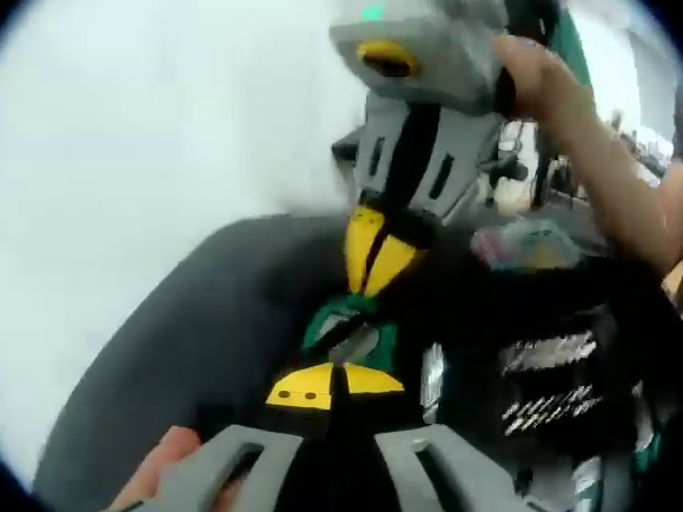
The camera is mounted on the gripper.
How far does point 375,41 lie from the point of view of this shot? Report lengths in inches. Use a full sentence.
Answer:
From the viewpoint of this photo, point 375,41 is 2.7in away.
Looking at this photo, what's the depth of point 209,87? Report lengths in inches. Use a full sentence.
Answer:
The camera is separated from point 209,87 by 13.7in.
How far is point 307,55 from where the picture was taken? Report lengths in inches. Use a full sentence.
Answer:
Point 307,55 lies at roughly 27.8in from the camera.
Based on this photo, what's the distance between point 375,299 and point 209,87? Report lengths in inches. Use a full sentence.
Answer:
In the real scene, point 375,299 and point 209,87 are separated by 19.1in, point to point.
does point 207,68 sit further than 7.3in away from the lens
Answer:
yes
Let me check the distance from point 307,55 to point 375,41. Report lengths in inches. Use a full sentence.
Answer:
From point 307,55 to point 375,41 it is 36.8in.
